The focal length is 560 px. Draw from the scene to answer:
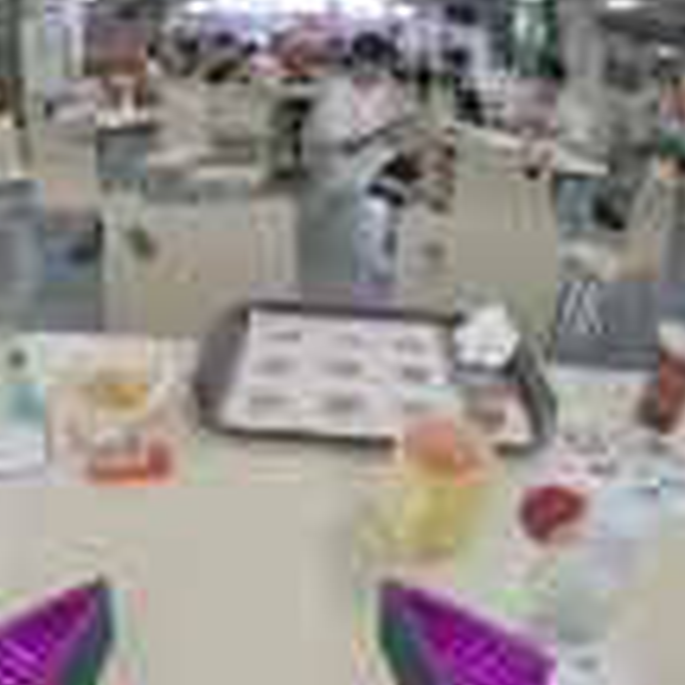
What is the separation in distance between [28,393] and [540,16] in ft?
23.926

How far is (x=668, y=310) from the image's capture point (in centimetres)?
311.2

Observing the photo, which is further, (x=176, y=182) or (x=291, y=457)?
(x=176, y=182)

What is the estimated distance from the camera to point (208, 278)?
3.201 feet

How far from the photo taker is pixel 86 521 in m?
0.465

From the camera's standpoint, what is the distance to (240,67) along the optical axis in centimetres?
441.8

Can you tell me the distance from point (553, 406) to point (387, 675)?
0.399m

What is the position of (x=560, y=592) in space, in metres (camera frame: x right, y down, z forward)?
(0.123, 0.129, 0.264)

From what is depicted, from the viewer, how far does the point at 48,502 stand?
1.568 ft

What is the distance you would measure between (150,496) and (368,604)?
23.5 centimetres

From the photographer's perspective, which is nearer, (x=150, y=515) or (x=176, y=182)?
(x=150, y=515)

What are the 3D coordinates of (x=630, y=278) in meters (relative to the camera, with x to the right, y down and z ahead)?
(1.158, -0.267, 2.003)

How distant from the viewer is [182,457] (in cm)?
55.9

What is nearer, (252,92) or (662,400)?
(662,400)

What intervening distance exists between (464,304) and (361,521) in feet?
1.981

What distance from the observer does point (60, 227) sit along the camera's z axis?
3.732 m

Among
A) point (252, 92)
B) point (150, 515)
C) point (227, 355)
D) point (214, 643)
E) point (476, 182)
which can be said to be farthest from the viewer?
point (252, 92)

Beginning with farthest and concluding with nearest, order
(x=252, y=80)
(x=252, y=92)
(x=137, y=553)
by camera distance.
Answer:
1. (x=252, y=80)
2. (x=252, y=92)
3. (x=137, y=553)

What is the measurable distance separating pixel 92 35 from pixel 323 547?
27.151ft

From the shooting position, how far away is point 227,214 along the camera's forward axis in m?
0.951

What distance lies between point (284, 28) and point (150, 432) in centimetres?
802.7

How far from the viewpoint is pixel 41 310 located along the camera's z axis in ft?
8.470

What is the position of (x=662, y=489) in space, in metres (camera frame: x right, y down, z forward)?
(0.384, 0.160, 0.560)
